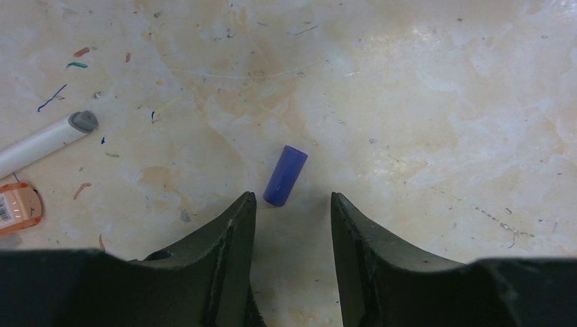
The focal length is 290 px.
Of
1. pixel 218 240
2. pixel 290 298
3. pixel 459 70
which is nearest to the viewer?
pixel 218 240

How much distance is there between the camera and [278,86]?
0.505 feet

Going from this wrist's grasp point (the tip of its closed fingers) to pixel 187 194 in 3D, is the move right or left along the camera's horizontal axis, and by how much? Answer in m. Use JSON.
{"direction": "left", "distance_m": 0.060}

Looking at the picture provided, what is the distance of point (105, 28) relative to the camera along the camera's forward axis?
160 millimetres

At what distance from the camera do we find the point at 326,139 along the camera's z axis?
6.07 inches

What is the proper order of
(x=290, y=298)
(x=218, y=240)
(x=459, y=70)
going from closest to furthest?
(x=218, y=240), (x=459, y=70), (x=290, y=298)

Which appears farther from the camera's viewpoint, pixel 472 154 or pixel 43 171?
pixel 43 171

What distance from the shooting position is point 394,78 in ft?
0.484

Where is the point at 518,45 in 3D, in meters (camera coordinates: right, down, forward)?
(0.108, -0.057, 0.140)

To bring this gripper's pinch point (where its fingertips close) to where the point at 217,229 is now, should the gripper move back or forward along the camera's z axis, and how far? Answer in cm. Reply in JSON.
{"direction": "back", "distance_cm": 5.2}

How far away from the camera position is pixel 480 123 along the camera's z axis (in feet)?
0.478

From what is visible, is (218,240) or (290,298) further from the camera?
(290,298)

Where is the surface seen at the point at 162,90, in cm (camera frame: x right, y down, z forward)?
(-7.1, -4.0, 16.0)

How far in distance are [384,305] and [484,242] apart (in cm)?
12.2

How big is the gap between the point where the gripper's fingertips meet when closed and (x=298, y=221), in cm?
1.7

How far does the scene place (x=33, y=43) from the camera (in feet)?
0.542

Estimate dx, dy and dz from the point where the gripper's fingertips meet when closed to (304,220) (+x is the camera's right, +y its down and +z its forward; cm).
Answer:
(0.6, 1.2, 1.1)

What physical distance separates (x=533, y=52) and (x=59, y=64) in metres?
0.250

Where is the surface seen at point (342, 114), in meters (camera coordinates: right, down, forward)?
(0.025, -0.025, 0.152)

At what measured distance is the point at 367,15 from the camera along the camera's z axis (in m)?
0.146

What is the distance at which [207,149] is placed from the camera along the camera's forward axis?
161 millimetres

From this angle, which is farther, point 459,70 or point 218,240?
point 459,70

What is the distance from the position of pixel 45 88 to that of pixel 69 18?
1.67 inches

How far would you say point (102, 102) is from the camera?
16.5cm

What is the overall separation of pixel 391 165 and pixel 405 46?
60 millimetres

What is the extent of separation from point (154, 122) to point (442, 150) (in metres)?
0.155

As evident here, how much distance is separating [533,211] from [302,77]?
0.445 ft
